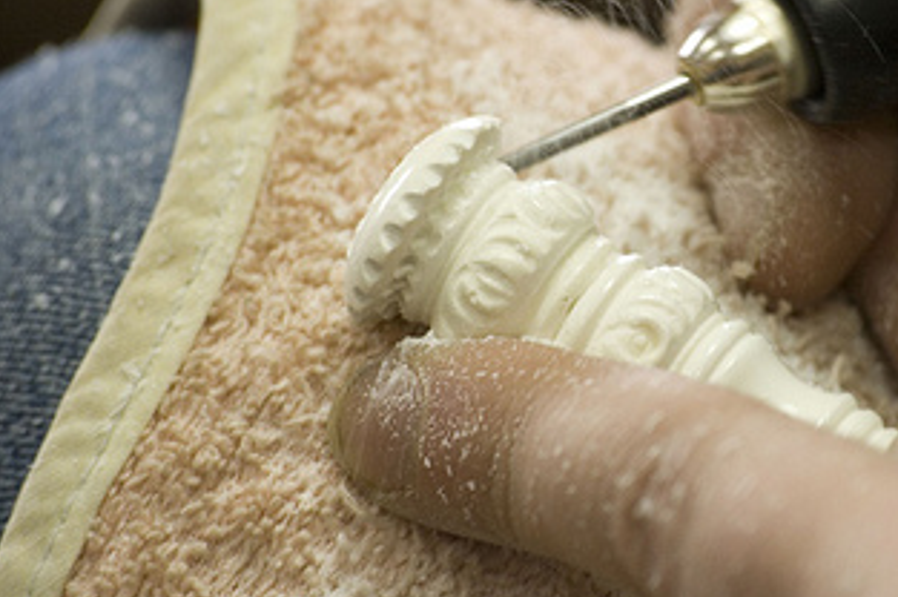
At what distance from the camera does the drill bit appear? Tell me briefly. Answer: Depth: 21.2 centimetres.
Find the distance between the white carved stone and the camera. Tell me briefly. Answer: Approximately 20.2 centimetres.
